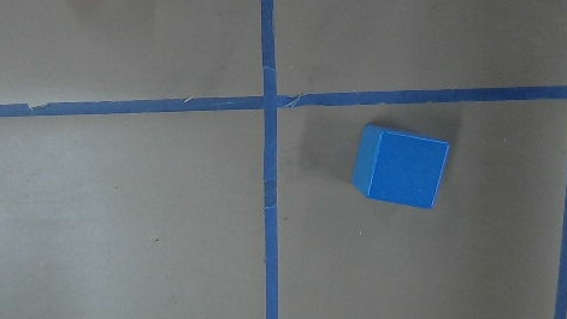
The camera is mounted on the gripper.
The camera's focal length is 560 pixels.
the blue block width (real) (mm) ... 61
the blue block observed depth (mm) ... 392
